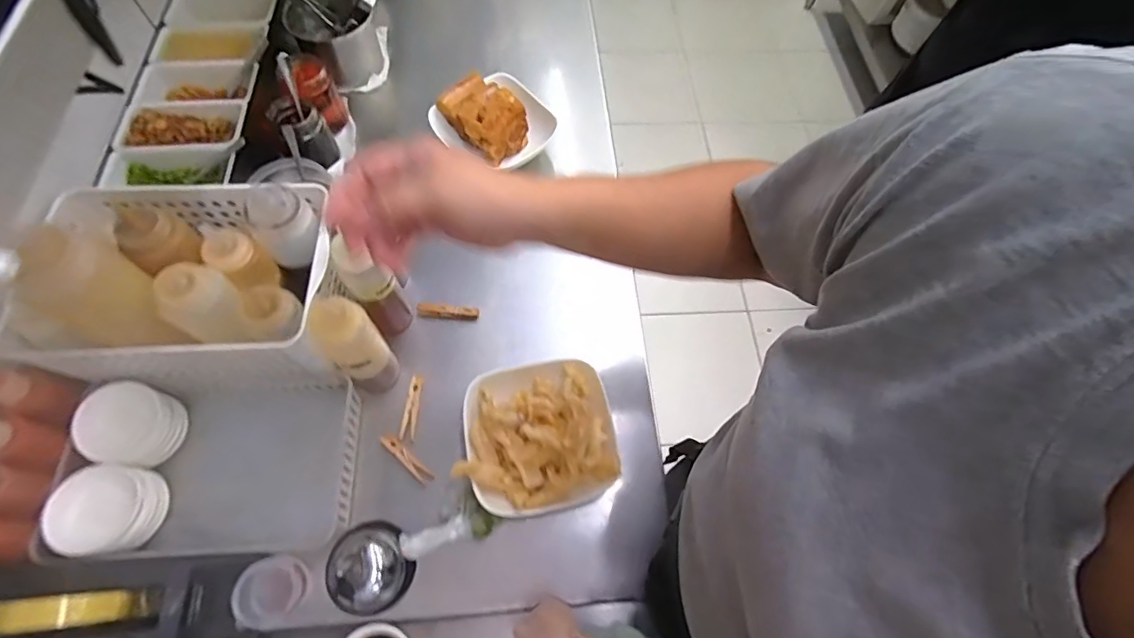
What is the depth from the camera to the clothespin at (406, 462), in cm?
53.5
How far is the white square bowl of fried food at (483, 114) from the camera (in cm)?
69.5
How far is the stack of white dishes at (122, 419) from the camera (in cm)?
50.2
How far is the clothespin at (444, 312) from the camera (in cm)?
60.3
